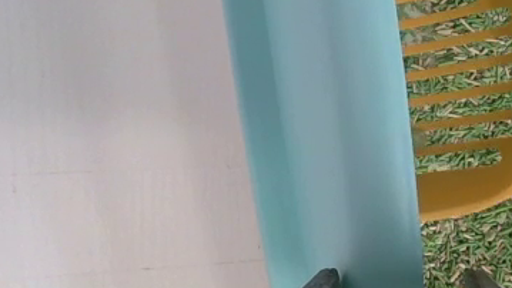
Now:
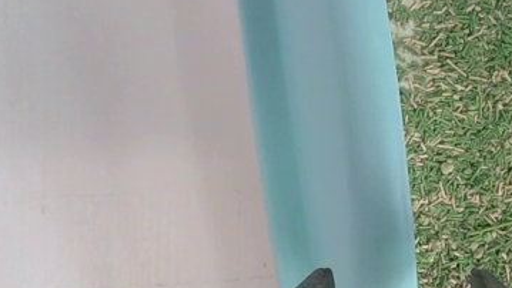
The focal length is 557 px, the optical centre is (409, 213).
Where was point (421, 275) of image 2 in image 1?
[428, 259]
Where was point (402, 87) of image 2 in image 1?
[409, 52]
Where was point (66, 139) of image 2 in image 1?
[35, 110]
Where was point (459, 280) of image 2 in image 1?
[469, 264]
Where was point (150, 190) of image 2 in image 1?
[131, 167]
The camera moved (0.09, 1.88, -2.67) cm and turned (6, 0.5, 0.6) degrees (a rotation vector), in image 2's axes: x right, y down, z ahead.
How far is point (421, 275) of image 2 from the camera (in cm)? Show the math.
In image 1: (428, 259)
Lens distortion: small
With the camera's turn undone = (428, 259) rotated by (-6, -0.5, -0.6) degrees = (424, 318)
Parallax in y = 318 - 275 = 43 px
Pixels from centre = 318 - 213 = 105 px
Depth = (focal length * move down - pixels from centre * move ahead) / parallax = (557 * 1.88 - 105 * (-2.67)) / 43 = (1047.16 - (-280.35)) / 43 = 1327.51 / 43 = 30.9 cm
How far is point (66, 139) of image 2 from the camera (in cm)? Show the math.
In image 1: (35, 110)
Lens distortion: too large to triangulate
Depth ~ 27.8 cm
